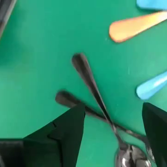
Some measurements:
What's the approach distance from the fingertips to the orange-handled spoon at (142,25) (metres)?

roughly 0.086 m

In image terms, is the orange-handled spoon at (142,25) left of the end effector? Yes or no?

no

